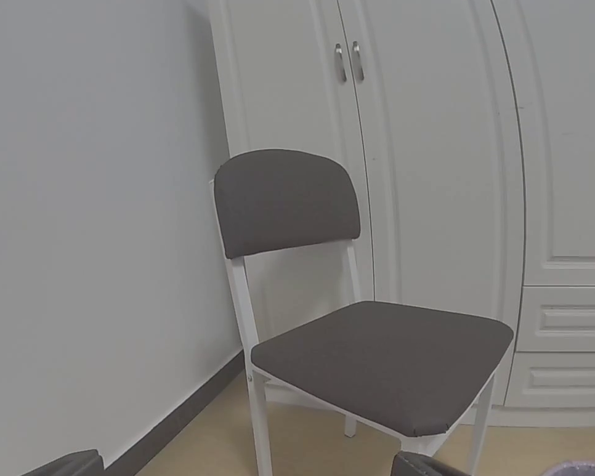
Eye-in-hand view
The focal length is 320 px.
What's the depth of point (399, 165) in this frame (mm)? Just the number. 833
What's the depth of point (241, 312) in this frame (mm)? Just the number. 579
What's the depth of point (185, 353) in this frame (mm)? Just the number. 976
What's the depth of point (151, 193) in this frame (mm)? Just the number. 929
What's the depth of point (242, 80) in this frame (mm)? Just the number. 937
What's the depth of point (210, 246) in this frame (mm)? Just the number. 1183
